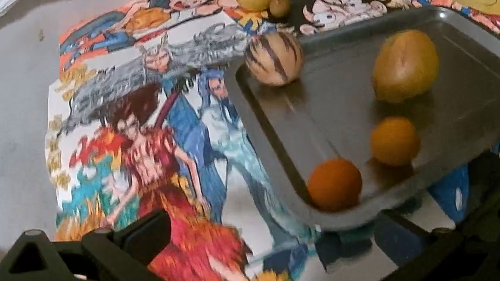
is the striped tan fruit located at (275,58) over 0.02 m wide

yes

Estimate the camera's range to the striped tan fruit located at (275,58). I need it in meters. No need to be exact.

Depth: 0.26 m.

